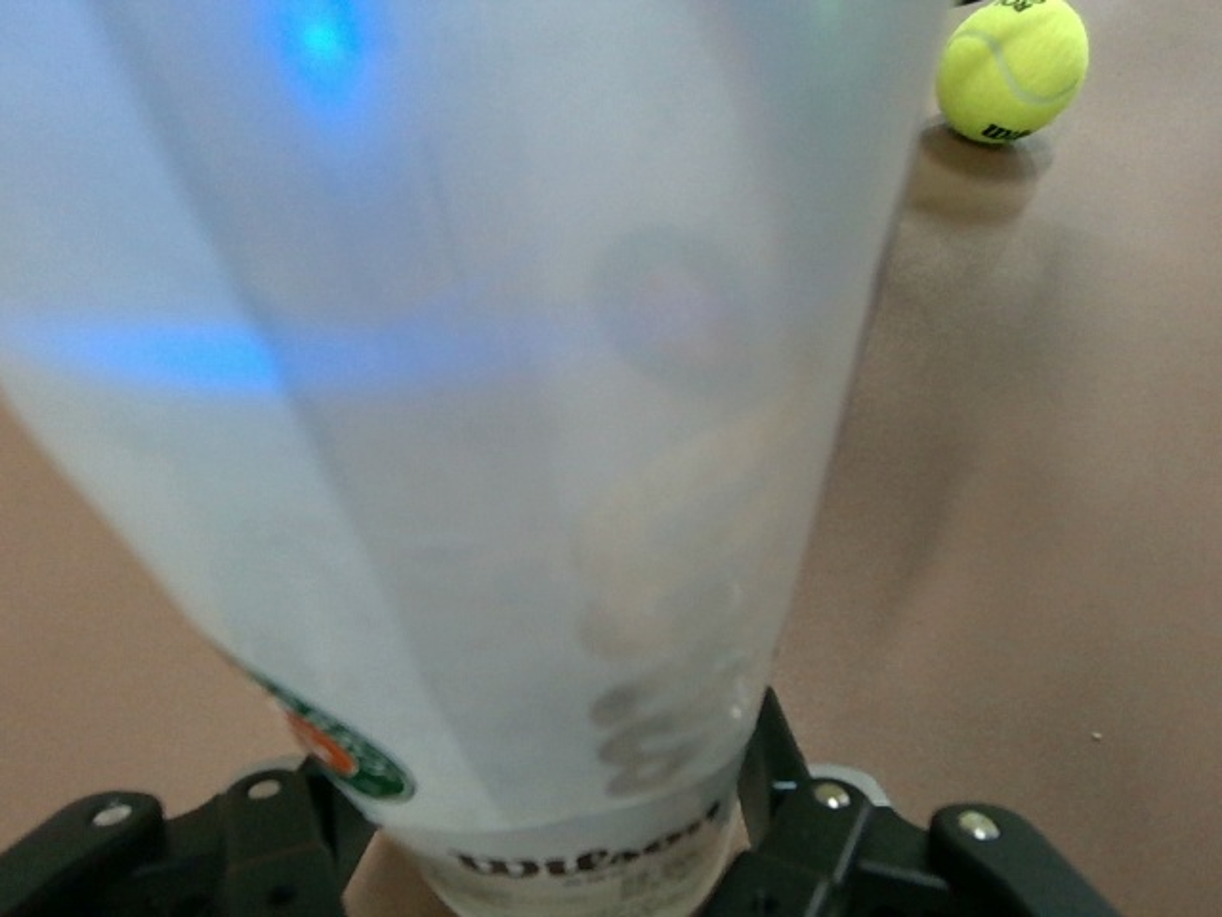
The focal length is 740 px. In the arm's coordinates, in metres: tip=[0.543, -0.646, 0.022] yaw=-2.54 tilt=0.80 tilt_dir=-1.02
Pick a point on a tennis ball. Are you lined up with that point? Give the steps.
Tennis ball: at (1012, 71)
Spot straight below the gripper: (570, 746)
Offset right in the image ≈ 0.202 m
Offset up in the image ≈ 0.309 m
Image right, in the arm's axes = (cos(yaw), sin(yaw)) = (cos(-2.54), sin(-2.54)) = (-0.824, -0.566)
Image up, in the arm's axes = (-sin(yaw), cos(yaw)) = (0.566, -0.824)
Move = offset right · image right + offset up · image up = 0.202 · (-0.824, -0.566) + 0.309 · (0.566, -0.824) = (0.008, -0.369) m
New position = tip + move = (0.543, -0.646) + (0.008, -0.369) = (0.551, -1.015) m
Distance to move = √(0.008² + (-0.369)²) = 0.369 m
Lined up (within 0.02 m)? 0.369 ≥ 0.02, so no
